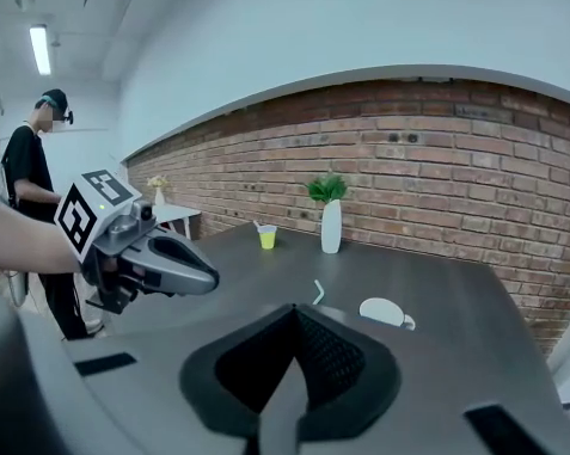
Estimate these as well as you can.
- How far is the straw seen at <322, 291> away from the spot at pixel <239, 86> (millimetres)? A rough figure will do. Use a full sentence.
- The actual distance between the straw seen at <322, 291> and the spot at pixel <239, 86> is close to 980 mm.
- Okay, the straw seen at <322, 291> versus the cup seen at <385, 311>: which one's closer to the camera? Use a full sentence.
- Looking at the straw seen at <322, 291> and the cup seen at <385, 311>, what sits nearer the lens is the cup.
- So how far is the cup seen at <385, 311> from the spot at pixel <397, 276> (millimetres)? A rough figure will do. Use a full sentence.
- The Euclidean distance from the cup seen at <385, 311> to the spot at pixel <397, 276> measures 293 mm.
- distance from camera to the spot at pixel <397, 276> (millimetres)? A rough figure will do. Use a full sentence.
- The distance from the camera to the spot at pixel <397, 276> is 495 mm.
- Of the spot at pixel <283, 309> and the spot at pixel <396, 262>, which lies nearer to the camera? Use a full sentence.
- In the depth comparison of the spot at pixel <283, 309> and the spot at pixel <396, 262>, the closer one is the spot at pixel <283, 309>.
- Which is at a greater distance from the camera, the spot at pixel <397, 165> or the spot at pixel <239, 86>? Use a full sentence.
- For the spot at pixel <397, 165> versus the spot at pixel <239, 86>, the deeper object is the spot at pixel <239, 86>.
- I'm trying to figure out if the spot at pixel <418, 299> or the spot at pixel <270, 165> is closer to the camera. Which? Use a full sentence.
- The nearer to the camera, of the spot at pixel <418, 299> and the spot at pixel <270, 165>, is the spot at pixel <418, 299>.
